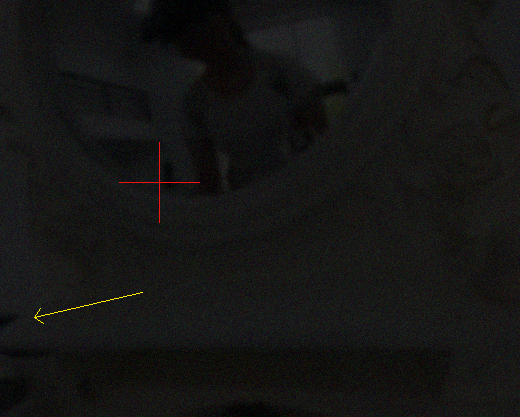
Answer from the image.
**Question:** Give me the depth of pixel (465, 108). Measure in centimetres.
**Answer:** Approximately 21.6 cm

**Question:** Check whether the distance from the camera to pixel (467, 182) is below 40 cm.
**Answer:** Yep

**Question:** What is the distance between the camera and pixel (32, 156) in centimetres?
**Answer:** Approximately 31.2 cm

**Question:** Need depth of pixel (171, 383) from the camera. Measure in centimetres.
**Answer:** Approximately 24.6 cm

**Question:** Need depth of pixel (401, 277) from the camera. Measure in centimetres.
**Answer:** Approximately 22.2 cm

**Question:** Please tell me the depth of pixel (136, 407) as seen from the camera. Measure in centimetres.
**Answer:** Approximately 21.4 cm

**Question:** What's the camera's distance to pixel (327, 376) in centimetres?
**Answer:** Approximately 22.0 cm

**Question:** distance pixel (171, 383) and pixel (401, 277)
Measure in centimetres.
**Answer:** Approximately 27.5 cm

